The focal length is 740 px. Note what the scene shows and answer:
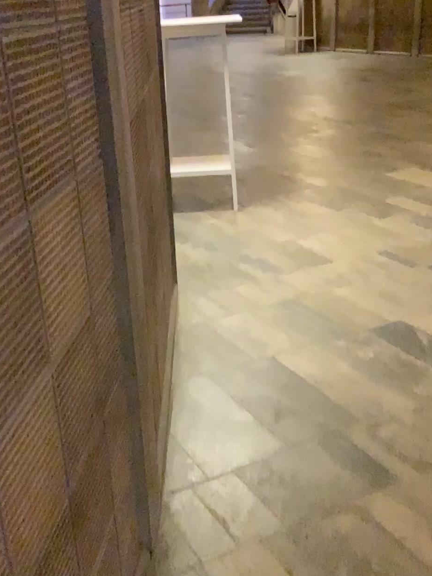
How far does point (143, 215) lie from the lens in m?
2.77

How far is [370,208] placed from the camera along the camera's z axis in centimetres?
474

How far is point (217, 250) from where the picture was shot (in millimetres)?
4193

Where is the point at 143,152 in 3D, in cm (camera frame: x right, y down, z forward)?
(-28, -52, 286)

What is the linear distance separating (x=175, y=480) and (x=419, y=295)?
5.67 feet

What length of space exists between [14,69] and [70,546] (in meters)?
0.81

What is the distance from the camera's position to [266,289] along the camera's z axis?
3625mm

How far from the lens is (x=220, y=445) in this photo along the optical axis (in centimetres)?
239

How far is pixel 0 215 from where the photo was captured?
100cm

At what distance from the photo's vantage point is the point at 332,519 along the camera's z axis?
203 cm

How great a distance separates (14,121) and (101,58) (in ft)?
1.50

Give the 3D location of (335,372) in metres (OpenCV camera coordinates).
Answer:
(0.46, 0.32, 2.81)

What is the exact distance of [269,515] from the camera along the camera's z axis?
6.74 feet

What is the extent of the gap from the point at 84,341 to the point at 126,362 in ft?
1.07

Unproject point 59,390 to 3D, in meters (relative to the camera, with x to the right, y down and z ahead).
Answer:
(-0.27, 0.17, 1.25)

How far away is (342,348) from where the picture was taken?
3003mm
